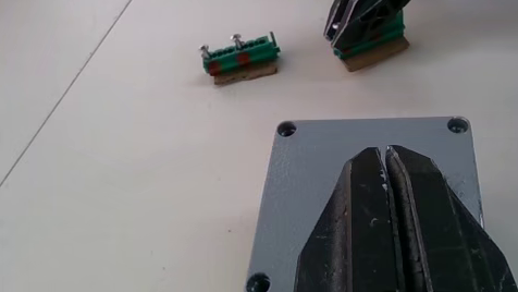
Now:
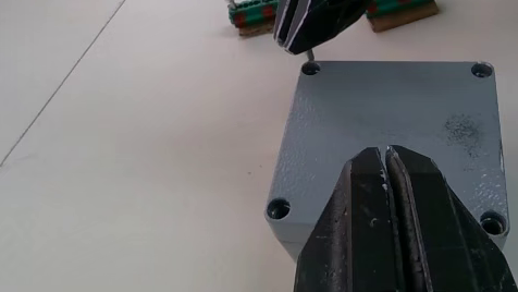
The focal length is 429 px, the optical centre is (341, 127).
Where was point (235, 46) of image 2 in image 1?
[211, 96]
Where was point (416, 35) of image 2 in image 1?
[392, 77]
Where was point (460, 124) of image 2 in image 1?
hidden
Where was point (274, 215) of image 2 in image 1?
[254, 291]
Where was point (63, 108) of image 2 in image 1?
[32, 168]
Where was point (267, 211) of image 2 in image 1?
[246, 288]
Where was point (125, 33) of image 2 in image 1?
[97, 85]
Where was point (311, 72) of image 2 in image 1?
[287, 133]
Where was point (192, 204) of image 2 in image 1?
[169, 268]
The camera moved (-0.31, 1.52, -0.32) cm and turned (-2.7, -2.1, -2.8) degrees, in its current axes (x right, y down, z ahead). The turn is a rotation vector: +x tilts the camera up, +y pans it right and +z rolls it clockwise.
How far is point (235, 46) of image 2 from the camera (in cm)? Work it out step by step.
Match in image 1: (211, 96)
Lens distortion: small
Without the rotation = (211, 96) rotated by (2.7, 2.1, 2.8) degrees = (230, 70)
Parallax in y = 70 - 46 = 24 px
Pixels from centre = 70 - 127 = -57 px
Depth = (focal length · move down - pixels from centre · move ahead) / parallax = (429 · 1.52 - (-57) · (-0.32)) / 24 = (652.08 - 18.24) / 24 = 633.84 / 24 = 26.4 cm
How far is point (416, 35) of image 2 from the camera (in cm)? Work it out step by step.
Match in image 1: (392, 77)
Lens distortion: small
Without the rotation = (392, 77) rotated by (2.7, 2.1, 2.8) degrees = (411, 59)
Parallax in y = 59 - 35 = 24 px
Pixels from centre = 59 - 127 = -68 px
Depth = (focal length · move down - pixels from centre · move ahead) / parallax = (429 · 1.52 - (-68) · (-0.32)) / 24 = (652.08 - 21.76) / 24 = 630.32 / 24 = 26.3 cm
